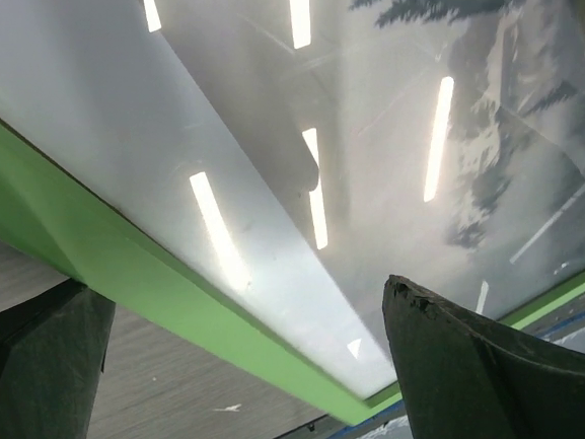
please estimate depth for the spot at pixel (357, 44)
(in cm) 12.7 centimeters.
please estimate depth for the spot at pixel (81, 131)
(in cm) 10.7 centimeters.
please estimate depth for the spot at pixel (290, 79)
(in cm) 12.5 centimeters.
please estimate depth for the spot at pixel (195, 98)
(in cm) 11.6 centimeters.
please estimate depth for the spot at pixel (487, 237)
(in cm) 24.2 centimeters.
